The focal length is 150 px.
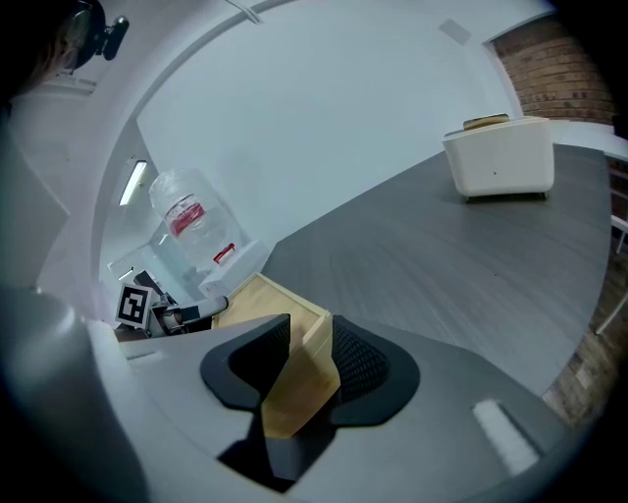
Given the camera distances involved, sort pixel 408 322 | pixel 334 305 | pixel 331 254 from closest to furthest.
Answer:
pixel 408 322, pixel 334 305, pixel 331 254

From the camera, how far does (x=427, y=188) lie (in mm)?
348

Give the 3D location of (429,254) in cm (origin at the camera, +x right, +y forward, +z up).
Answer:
(16.6, 18.5, -1.1)

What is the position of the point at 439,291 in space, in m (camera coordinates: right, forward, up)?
(0.141, 0.137, -0.049)

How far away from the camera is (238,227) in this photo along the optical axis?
26.91 inches

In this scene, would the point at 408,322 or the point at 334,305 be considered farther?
the point at 334,305

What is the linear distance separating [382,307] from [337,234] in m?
0.301

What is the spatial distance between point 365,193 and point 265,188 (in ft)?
1.545

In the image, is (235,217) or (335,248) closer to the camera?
(335,248)

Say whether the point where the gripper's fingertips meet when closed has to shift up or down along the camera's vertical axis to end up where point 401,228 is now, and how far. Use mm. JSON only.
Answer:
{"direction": "up", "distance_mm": 92}

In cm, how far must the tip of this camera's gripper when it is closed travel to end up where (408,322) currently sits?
11.2

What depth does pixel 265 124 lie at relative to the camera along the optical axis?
54.5cm

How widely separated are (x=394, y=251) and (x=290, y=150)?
0.621 meters

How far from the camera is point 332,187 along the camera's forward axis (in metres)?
0.669

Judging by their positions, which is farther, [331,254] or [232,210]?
[232,210]

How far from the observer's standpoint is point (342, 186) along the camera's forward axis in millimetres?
667

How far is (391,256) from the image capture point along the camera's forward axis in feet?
0.761

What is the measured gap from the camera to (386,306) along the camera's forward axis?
0.166 metres

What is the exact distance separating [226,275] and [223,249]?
0.127 meters

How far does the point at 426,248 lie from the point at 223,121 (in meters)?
0.921

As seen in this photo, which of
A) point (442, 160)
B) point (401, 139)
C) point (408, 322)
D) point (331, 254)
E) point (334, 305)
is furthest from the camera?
point (401, 139)

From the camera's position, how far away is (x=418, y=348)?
0.112 metres

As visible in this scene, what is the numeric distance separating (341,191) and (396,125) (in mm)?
434

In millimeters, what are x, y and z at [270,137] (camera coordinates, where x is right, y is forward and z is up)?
(-200, 571, 501)

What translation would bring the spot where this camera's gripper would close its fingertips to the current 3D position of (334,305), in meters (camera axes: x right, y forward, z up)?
(0.036, 0.110, -0.034)

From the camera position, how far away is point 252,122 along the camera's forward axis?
537 millimetres

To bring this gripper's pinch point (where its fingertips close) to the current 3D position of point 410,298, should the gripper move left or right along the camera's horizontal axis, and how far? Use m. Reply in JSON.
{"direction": "right", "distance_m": 0.120}
